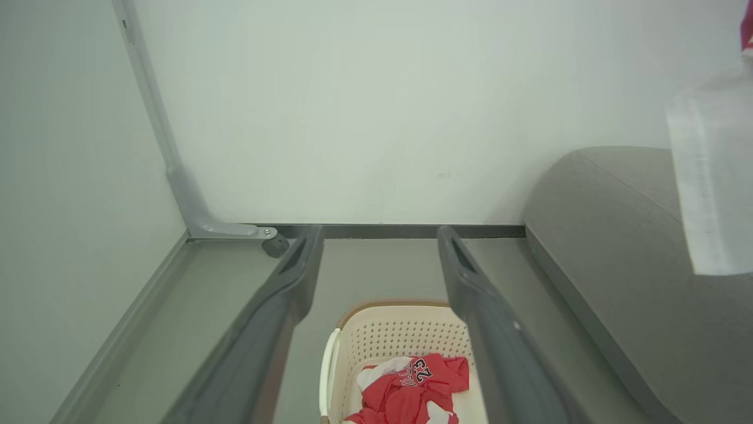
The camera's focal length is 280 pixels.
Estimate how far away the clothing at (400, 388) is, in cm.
47.9
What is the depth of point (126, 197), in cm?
47.6
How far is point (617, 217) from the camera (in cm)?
48.1
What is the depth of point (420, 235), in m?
0.808
